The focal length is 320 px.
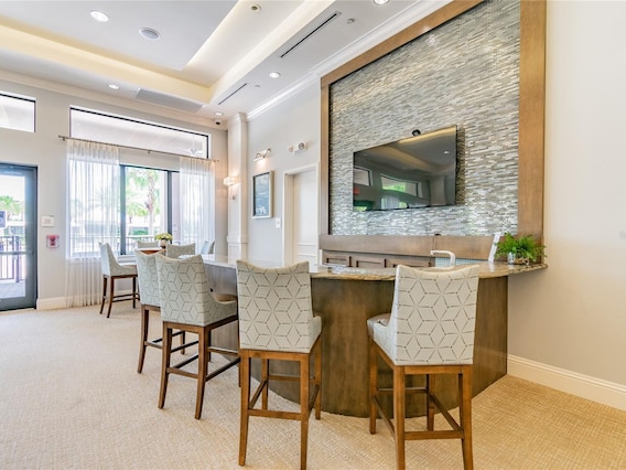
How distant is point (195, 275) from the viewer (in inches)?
82.9

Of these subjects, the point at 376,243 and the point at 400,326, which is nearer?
the point at 400,326

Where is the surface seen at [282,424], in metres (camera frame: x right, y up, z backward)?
(-0.19, -1.20, -2.03)

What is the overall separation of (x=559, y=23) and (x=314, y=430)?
134 inches

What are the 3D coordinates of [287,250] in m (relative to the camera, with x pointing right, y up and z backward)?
(-0.44, -0.27, -5.37)

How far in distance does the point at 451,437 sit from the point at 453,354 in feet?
1.26

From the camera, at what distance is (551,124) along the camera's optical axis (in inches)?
98.8

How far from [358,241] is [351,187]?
74cm

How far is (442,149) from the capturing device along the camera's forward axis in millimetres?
3062

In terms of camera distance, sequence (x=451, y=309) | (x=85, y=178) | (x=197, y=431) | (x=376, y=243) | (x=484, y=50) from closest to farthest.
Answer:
(x=451, y=309) < (x=197, y=431) < (x=484, y=50) < (x=376, y=243) < (x=85, y=178)

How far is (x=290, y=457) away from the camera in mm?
1723

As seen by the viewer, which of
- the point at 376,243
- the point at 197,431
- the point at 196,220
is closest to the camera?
the point at 197,431

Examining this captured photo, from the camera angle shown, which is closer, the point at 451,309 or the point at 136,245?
the point at 451,309

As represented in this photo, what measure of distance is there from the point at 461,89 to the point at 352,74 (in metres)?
1.59

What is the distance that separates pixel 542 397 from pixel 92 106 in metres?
6.98

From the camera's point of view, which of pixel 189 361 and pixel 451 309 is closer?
pixel 451 309

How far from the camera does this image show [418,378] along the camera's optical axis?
2095mm

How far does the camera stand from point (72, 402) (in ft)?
7.27

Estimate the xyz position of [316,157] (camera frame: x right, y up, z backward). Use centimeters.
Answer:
(5, 116, -478)

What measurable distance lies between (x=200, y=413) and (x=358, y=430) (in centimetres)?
102

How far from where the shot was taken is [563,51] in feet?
8.08

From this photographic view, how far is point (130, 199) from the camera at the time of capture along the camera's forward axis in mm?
5724

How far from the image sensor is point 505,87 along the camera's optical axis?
2733 mm
